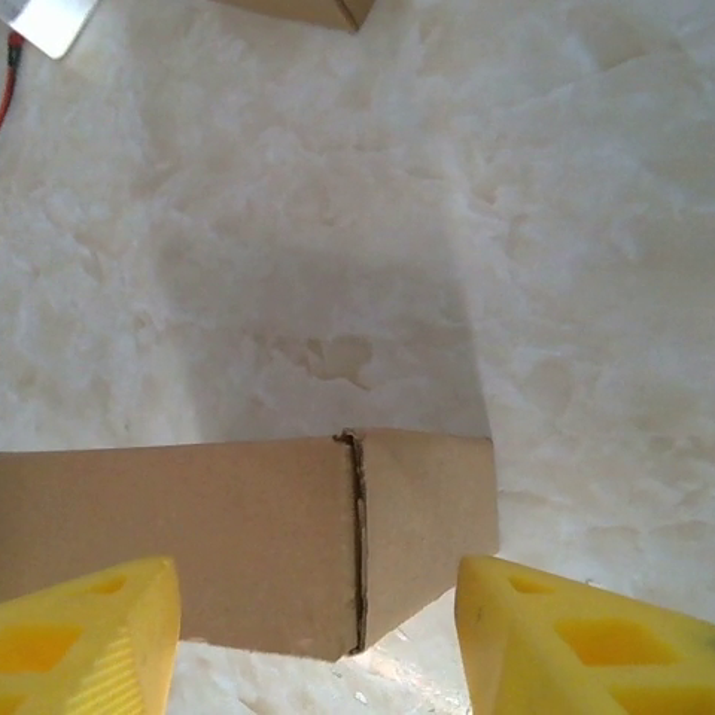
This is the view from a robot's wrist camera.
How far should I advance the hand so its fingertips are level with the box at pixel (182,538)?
about 5.1 centimeters
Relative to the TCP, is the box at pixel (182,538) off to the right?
no
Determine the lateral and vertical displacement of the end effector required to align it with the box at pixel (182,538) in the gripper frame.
left 3.5 centimeters, then down 3.6 centimeters
